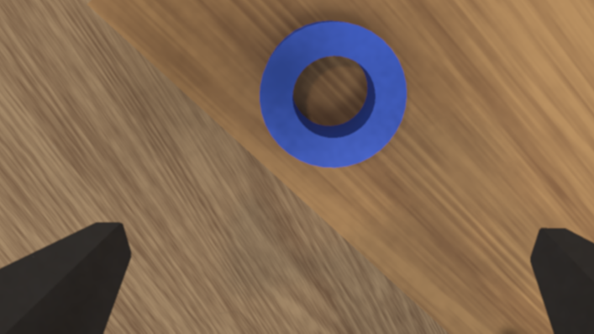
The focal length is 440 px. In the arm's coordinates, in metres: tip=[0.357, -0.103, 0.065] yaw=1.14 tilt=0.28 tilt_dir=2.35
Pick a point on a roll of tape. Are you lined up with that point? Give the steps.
Roll of tape: pixel (350, 133)
Where the gripper would land: (316, 155)
Gap right in the picture ≈ 0.014 m
Gap up in the picture ≈ 0.008 m
Picture right, in the arm's axes = (cos(yaw), sin(yaw)) = (cos(1.14), sin(1.14)) = (0.418, 0.909)
Picture up, in the arm's axes = (-sin(yaw), cos(yaw)) = (-0.909, 0.418)
Move = gap right × picture right + gap up × picture up = 0.014 × (0.418, 0.909) + 0.008 × (-0.909, 0.418) = (-0.001, 0.016) m
Goal = tip + move = (0.357, -0.103) + (-0.001, 0.016) = (0.356, -0.087) m
Distance to move = √((-0.001)² + 0.016²) = 0.016 m
Lined up (within 0.02 m)? 0.016 < 0.02, so yes
